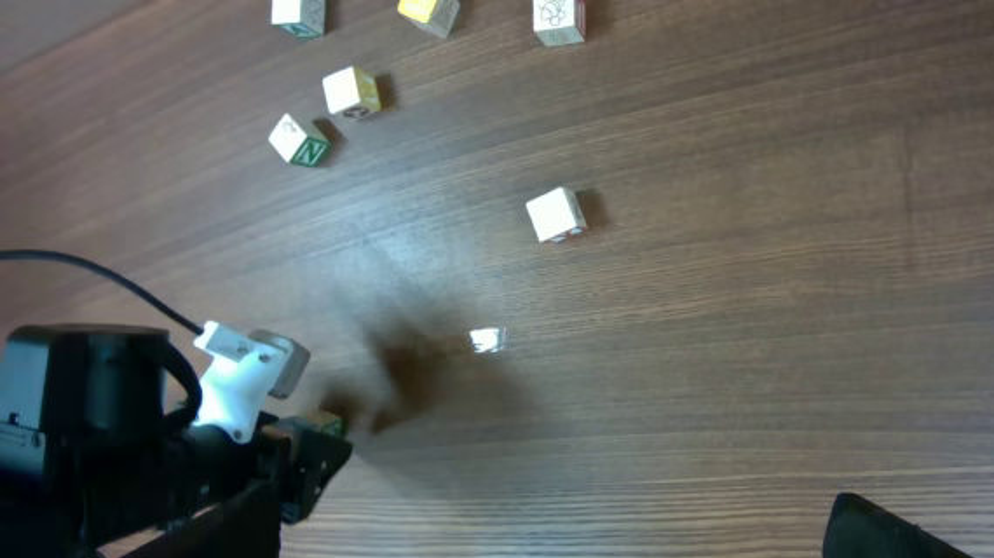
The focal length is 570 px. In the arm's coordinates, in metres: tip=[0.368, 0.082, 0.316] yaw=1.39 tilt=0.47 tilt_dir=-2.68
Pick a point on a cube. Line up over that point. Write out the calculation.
Cube: at (555, 210)
Where the gripper would land: (686, 338)
Gap right in the picture ≈ -0.091 m
Gap up in the picture ≈ 0.091 m
Picture right, in the arm's axes = (cos(yaw), sin(yaw)) = (cos(1.39), sin(1.39)) = (0.180, 0.984)
Picture up, in the arm's axes = (-sin(yaw), cos(yaw)) = (-0.984, 0.180)
Move = gap right · picture right + gap up · picture up = -0.091 · (0.180, 0.984) + 0.091 · (-0.984, 0.180) = (-0.106, -0.073) m
Goal = tip + move = (0.368, 0.082) + (-0.106, -0.073) = (0.262, 0.009) m
Length of the move = √((-0.106)² + (-0.073)²) = 0.129 m
Lined up already (within 0.02 m)? 0.129 ≥ 0.02, so no
